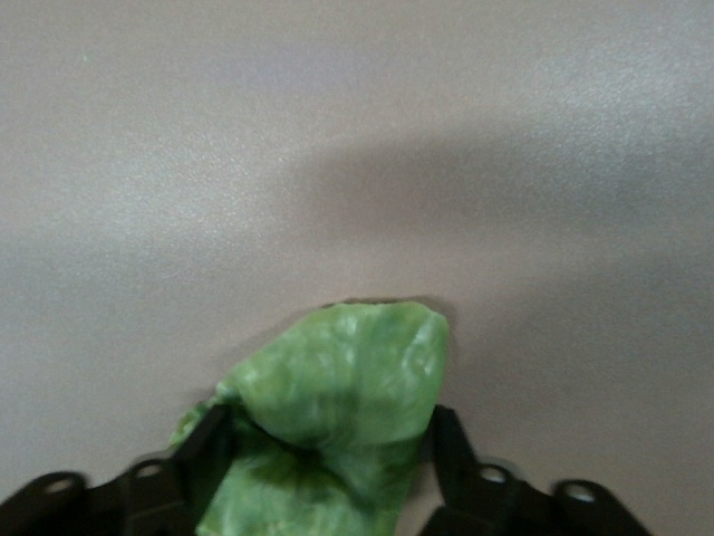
The lettuce at pixel (347, 391): offset from the fingertips, in the hand frame? -> Right 0.006 m / up 0.029 m / back 0.030 m.
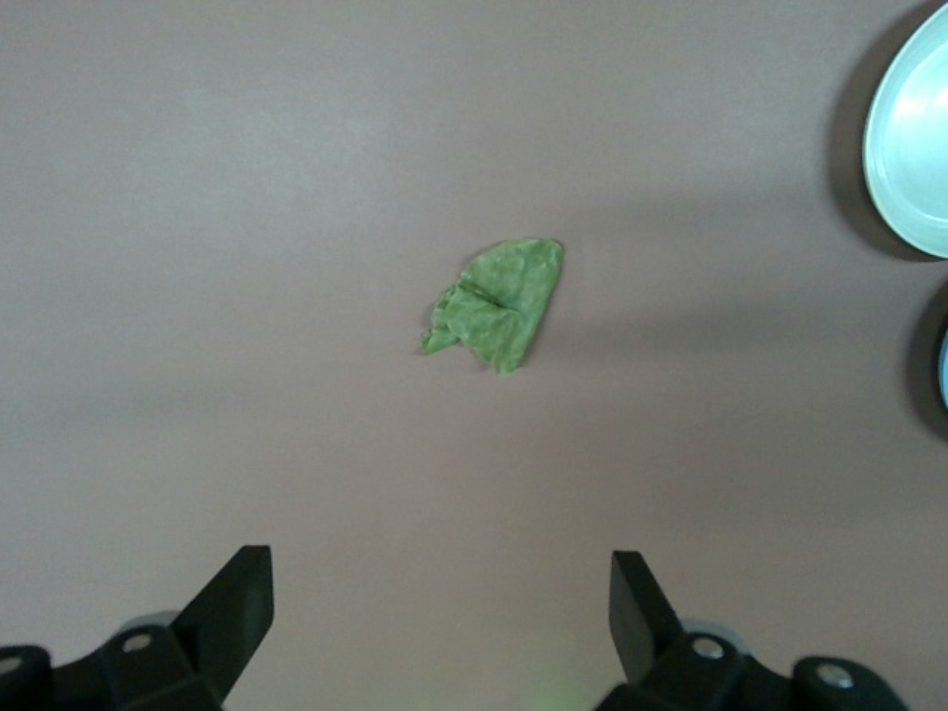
The lettuce at pixel (496, 307): offset from the fingertips, in the hand frame? -> Right 0.025 m / up 0.080 m / forward 0.318 m.
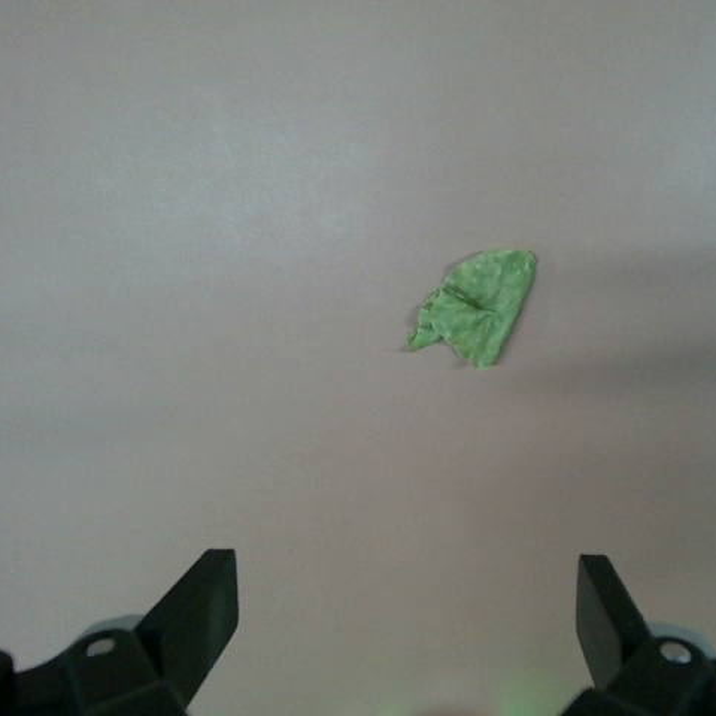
The lettuce at pixel (478, 306): offset from the fingertips, in the hand frame? -> Right 0.041 m / up 0.083 m / forward 0.386 m.
